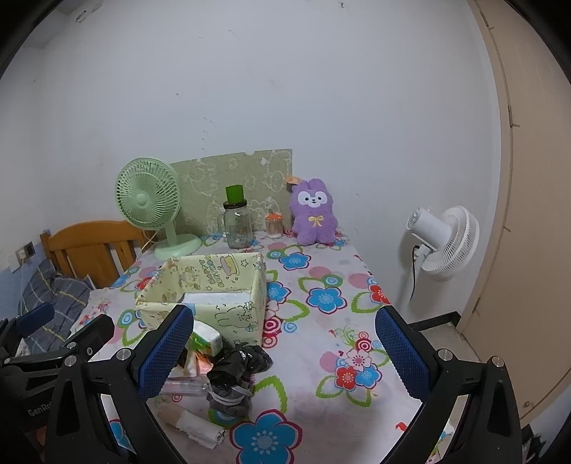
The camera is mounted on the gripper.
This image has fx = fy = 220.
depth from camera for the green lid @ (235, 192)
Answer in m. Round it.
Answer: 0.61 meters
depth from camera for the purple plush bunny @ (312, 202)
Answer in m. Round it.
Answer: 0.66 meters
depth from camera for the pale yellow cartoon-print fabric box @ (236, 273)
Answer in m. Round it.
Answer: 0.43 meters
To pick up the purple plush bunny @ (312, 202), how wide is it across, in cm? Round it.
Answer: 12 centimeters
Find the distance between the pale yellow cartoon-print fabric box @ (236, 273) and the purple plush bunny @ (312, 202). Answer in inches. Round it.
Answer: 14 inches
